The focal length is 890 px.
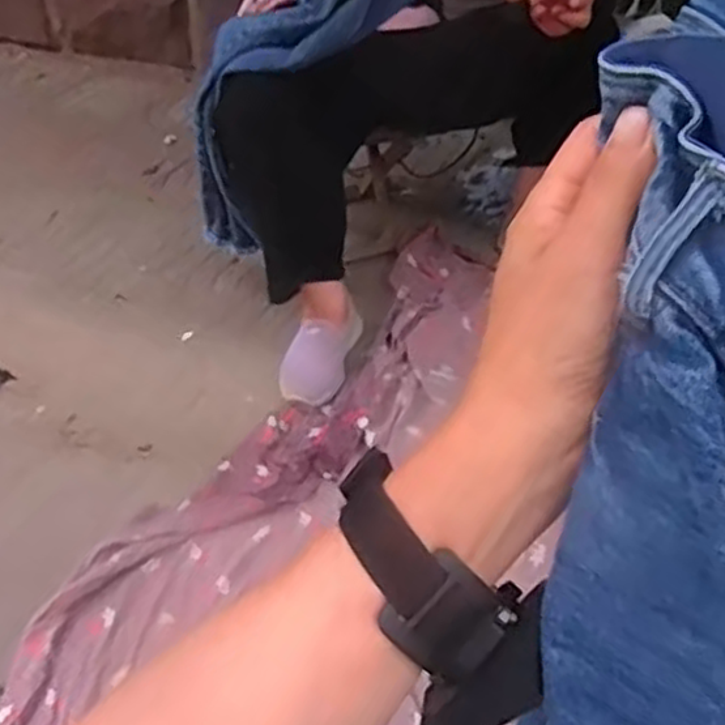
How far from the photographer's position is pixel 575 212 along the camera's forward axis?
1.030ft

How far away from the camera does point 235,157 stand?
120.9 cm

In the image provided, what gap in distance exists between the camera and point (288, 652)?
1.017ft

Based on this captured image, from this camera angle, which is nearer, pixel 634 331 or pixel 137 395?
pixel 634 331

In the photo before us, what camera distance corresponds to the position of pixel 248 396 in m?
1.331

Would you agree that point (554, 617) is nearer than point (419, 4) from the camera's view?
Yes

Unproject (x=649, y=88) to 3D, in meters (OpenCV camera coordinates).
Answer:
(0.099, -0.095, 0.302)

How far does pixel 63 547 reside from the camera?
1183mm

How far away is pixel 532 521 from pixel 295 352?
3.411 feet

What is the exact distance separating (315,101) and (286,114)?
2.04 inches

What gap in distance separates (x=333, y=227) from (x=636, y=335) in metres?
1.066

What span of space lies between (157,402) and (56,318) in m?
0.314

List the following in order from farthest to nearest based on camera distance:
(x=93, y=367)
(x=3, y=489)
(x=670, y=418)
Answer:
(x=93, y=367) > (x=3, y=489) > (x=670, y=418)

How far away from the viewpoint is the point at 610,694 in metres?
0.329

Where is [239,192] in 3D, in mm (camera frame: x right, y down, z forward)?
(-171, -237, 1219)

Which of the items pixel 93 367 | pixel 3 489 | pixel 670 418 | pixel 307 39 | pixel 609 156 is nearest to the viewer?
pixel 670 418

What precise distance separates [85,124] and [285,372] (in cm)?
115.2

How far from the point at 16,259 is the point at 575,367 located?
5.146 feet

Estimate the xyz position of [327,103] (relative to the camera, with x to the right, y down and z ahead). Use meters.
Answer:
(-0.051, -0.373, 1.252)

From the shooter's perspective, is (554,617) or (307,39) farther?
(307,39)

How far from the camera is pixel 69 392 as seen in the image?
4.759 ft

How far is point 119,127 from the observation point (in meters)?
2.077

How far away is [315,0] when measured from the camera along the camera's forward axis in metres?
1.070
